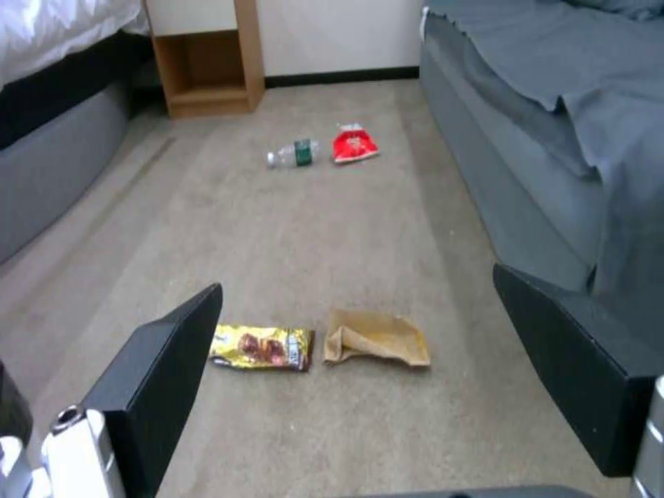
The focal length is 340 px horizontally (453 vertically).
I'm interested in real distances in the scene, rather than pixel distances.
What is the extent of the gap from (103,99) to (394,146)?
1.10 m

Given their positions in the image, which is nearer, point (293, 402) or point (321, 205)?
point (293, 402)

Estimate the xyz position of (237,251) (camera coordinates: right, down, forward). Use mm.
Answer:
(-234, 11, 851)

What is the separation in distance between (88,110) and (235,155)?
0.51m

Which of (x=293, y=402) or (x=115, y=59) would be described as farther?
(x=115, y=59)

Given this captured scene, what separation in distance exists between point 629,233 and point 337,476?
1.358 feet

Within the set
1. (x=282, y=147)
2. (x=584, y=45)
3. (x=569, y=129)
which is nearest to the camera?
(x=569, y=129)

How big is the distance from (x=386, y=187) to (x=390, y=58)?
37.60 inches

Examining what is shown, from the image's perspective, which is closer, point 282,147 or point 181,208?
point 181,208

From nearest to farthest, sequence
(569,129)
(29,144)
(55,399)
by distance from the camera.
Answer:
(569,129) < (55,399) < (29,144)

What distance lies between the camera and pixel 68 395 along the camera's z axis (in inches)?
23.27

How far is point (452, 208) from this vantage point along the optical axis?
0.92 meters

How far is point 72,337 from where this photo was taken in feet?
2.25

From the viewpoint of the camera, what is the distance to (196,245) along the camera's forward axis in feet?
2.89

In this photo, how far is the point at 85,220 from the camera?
1005 mm

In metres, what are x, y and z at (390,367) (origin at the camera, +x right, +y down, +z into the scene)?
(0.100, 0.157, 0.587)

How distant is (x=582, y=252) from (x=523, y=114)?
0.23 m

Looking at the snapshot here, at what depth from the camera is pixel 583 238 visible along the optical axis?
42.9 centimetres

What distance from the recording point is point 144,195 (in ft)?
3.58

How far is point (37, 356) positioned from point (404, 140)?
3.653ft

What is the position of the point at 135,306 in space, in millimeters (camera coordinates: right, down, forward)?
(-422, 99, 735)

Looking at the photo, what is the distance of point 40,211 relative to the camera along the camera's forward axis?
966mm

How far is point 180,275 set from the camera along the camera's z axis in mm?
801
